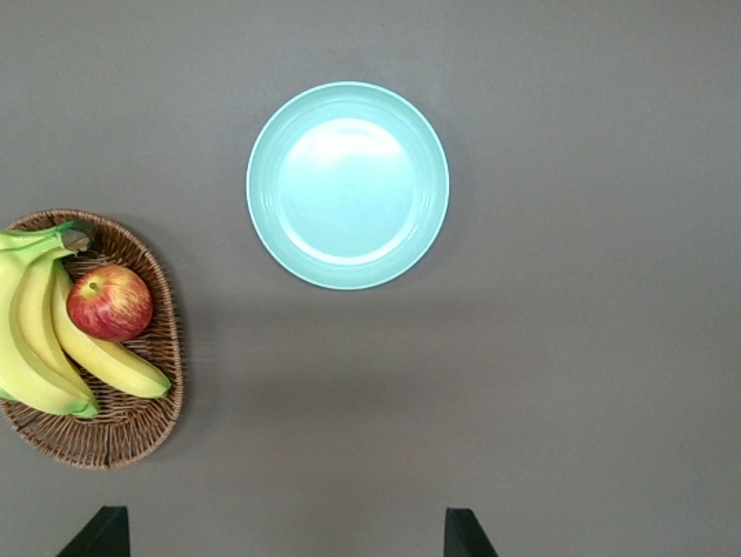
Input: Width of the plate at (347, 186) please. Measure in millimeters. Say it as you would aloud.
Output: one hundred ninety-seven millimetres
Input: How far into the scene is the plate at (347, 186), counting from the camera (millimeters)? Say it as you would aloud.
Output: five hundred forty millimetres
